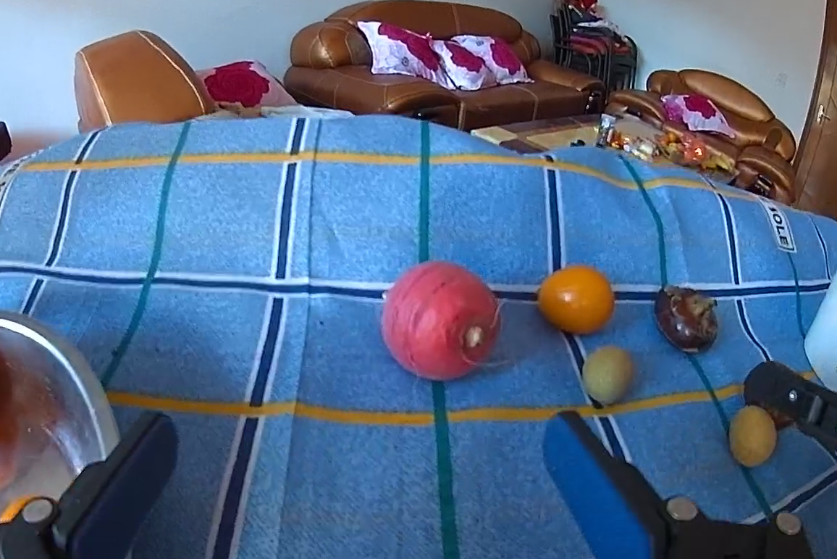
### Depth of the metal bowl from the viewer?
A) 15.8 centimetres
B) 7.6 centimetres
A)

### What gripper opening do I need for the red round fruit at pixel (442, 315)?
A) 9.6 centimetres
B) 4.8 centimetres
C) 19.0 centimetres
B)

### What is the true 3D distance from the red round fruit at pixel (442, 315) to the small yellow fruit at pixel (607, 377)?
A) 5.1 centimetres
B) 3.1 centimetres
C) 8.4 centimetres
C)

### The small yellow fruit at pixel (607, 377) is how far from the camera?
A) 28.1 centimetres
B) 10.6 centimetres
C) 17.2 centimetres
C)

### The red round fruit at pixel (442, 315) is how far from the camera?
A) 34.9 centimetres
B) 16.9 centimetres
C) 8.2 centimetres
B)

